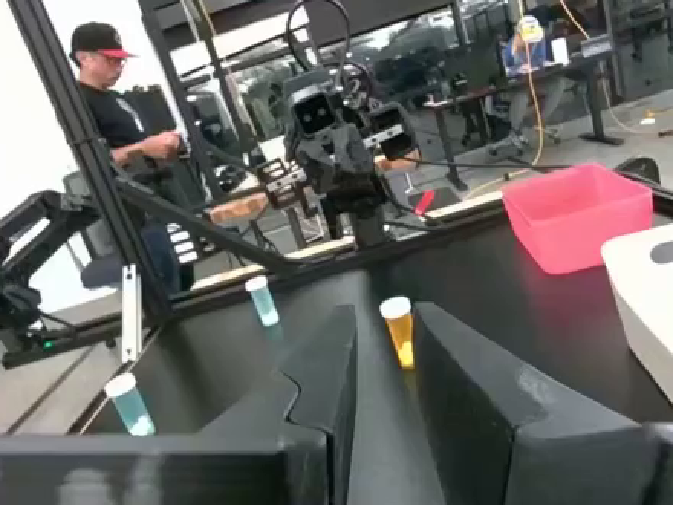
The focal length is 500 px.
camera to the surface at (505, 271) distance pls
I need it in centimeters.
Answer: 58.4cm
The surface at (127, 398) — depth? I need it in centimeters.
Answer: 47.0cm
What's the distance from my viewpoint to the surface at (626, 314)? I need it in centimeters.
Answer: 36.4cm
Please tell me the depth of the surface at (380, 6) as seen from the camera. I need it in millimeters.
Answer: 4061mm
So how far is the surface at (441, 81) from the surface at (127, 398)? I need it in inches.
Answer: 159.8in
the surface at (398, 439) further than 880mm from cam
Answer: no
